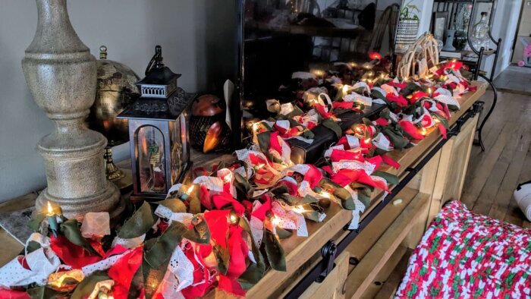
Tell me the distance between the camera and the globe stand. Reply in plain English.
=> Around 1.46 m.
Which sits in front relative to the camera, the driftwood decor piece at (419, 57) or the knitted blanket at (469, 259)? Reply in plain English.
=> The knitted blanket, by the look of it.
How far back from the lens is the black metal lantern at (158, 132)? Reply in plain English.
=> 1.25 m from the camera.
